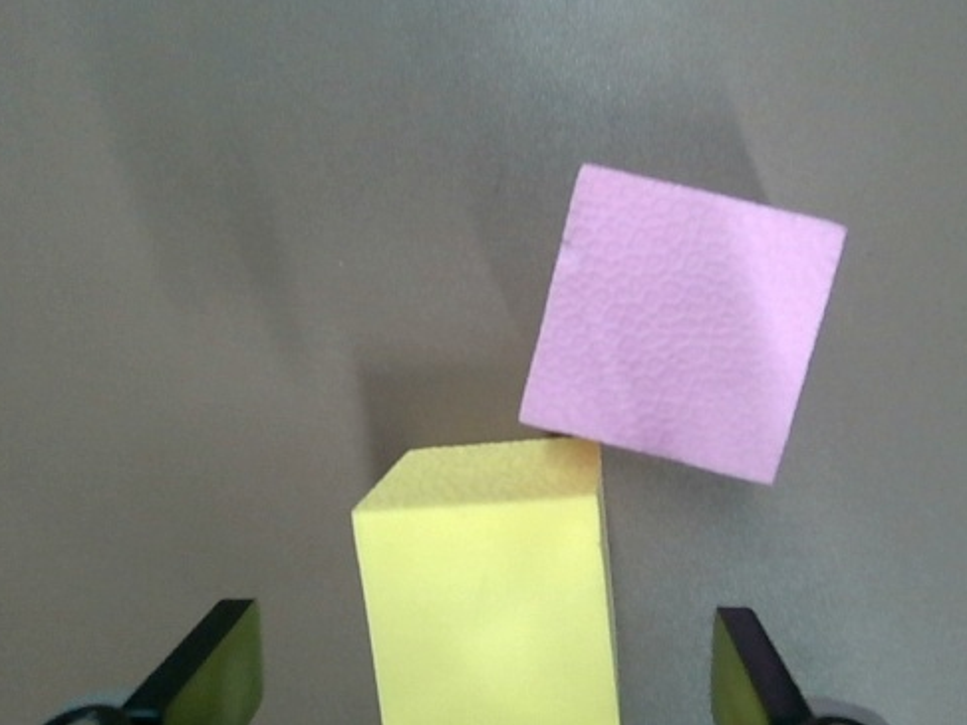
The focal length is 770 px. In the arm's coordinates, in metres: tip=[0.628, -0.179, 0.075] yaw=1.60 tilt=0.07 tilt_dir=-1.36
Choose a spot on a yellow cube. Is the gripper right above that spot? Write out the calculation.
Yellow cube: at (479, 539)
Going straight down, the gripper lands at: (500, 602)
Offset right in the image ≈ -0.005 m
Offset up in the image ≈ 0.016 m
Image right, in the arm's axes = (cos(yaw), sin(yaw)) = (cos(1.60), sin(1.60)) = (-0.029, 1.000)
Image up, in the arm's axes = (-sin(yaw), cos(yaw)) = (-1.000, -0.029)
Move = offset right × image right + offset up × image up = -0.005 × (-0.029, 1.000) + 0.016 × (-1.000, -0.029) = (-0.016, -0.005) m
Goal = tip + move = (0.628, -0.179) + (-0.016, -0.005) = (0.612, -0.184) m
Length of the move = √((-0.016)² + (-0.005)²) = 0.017 m
Lined up (within 0.02 m)? 0.017 < 0.02, so yes
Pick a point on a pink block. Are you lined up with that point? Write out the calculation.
Pink block: at (686, 296)
Going straight down, the gripper lands at: (500, 602)
Offset right in the image ≈ 0.043 m
Offset up in the image ≈ 0.073 m
Image right, in the arm's axes = (cos(yaw), sin(yaw)) = (cos(1.60), sin(1.60)) = (-0.029, 1.000)
Image up, in the arm's axes = (-sin(yaw), cos(yaw)) = (-1.000, -0.029)
Move = offset right × image right + offset up × image up = 0.043 × (-0.029, 1.000) + 0.073 × (-1.000, -0.029) = (-0.074, 0.041) m
Goal = tip + move = (0.628, -0.179) + (-0.074, 0.041) = (0.554, -0.138) m
Length of the move = √((-0.074)² + 0.041²) = 0.085 m
Lined up (within 0.02 m)? 0.085 ≥ 0.02, so no
